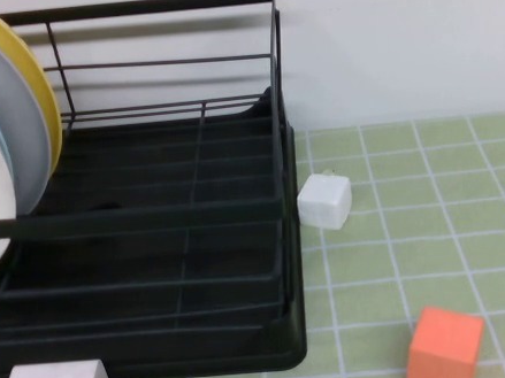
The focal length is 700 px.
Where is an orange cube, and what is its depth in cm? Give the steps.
Pixel: (446, 339)
Edge pixels: (411, 346), (476, 359)
Size in the image = sqrt((476 - 411)^2 + (359 - 346)^2) = 66 px
Actual size: about 3.9 cm
Distance from the camera = focal length * actual size / size in the image = 700 * 3.9 / 66 = 41.4 cm
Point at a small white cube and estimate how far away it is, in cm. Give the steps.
Pixel: (324, 197)
Edge pixels: (323, 227), (326, 174)
Size in the image = sqrt((326 - 323)^2 + (227 - 174)^2) = 53 px
Actual size: about 4.6 cm
Distance from the camera = focal length * actual size / size in the image = 700 * 4.6 / 53 = 60.8 cm
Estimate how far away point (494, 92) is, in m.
0.714
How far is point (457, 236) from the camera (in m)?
0.571
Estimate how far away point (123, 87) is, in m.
0.701
